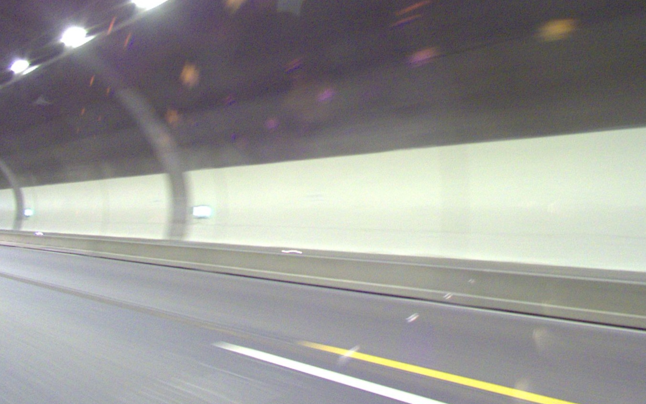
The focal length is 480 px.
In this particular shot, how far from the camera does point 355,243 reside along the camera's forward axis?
1481cm

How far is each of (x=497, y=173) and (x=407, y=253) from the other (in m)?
3.26

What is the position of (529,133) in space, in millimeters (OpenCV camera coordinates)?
(4892, -1586, 11482)

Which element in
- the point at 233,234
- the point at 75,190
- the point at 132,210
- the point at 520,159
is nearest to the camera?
the point at 520,159

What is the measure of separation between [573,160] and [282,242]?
9.43 metres

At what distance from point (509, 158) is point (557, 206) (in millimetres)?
1542

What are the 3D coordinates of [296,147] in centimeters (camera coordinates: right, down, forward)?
(-91, -180, 1602)

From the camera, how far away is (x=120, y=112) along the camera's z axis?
20.3 m

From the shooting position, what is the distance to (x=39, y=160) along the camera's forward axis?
92.8 ft

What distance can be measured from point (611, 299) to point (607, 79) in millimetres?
6024

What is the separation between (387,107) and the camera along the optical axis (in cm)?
1327

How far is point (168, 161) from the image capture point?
815 inches

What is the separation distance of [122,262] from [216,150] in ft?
21.3

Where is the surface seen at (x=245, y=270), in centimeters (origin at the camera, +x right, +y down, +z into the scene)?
(-166, 141, 1005)

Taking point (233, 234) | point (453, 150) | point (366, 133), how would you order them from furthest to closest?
point (233, 234) > point (366, 133) > point (453, 150)

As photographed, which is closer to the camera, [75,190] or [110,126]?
[110,126]

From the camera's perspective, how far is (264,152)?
17.0m

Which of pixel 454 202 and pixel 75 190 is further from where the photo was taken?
pixel 75 190

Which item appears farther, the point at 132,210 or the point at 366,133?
the point at 132,210

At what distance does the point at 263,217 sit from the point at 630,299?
1321 cm

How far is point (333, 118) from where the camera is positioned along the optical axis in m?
14.5

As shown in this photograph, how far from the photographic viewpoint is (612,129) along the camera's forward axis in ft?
34.4

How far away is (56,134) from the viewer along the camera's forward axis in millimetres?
24628
